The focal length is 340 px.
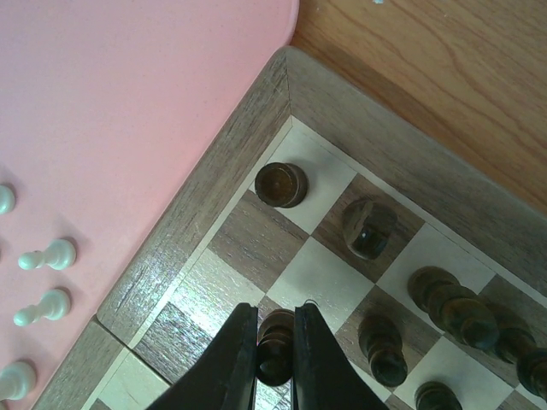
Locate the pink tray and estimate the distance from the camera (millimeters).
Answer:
(128, 102), 165 millimeters

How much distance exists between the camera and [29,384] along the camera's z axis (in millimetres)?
178

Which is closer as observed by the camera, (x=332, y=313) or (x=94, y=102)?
(x=332, y=313)

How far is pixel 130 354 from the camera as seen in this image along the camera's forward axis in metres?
0.145

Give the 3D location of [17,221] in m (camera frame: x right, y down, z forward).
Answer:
(-0.138, 0.009, 0.178)

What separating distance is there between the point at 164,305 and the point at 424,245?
0.351 ft

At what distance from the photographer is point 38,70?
17.3 centimetres

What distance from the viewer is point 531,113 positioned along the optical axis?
0.137 meters

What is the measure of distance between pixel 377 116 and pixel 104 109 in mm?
132

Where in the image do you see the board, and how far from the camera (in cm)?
(214,196), 13.6 cm

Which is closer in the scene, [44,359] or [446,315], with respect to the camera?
[446,315]

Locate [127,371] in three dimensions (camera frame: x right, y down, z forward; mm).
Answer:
(-64, 74, 146)

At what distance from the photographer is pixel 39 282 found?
0.583 ft

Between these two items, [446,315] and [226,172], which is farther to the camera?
[226,172]

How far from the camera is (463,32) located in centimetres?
14.0

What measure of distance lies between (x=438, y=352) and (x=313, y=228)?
0.215 ft

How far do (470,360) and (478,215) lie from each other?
0.053 m

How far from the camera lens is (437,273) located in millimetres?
116

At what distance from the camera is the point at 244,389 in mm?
68
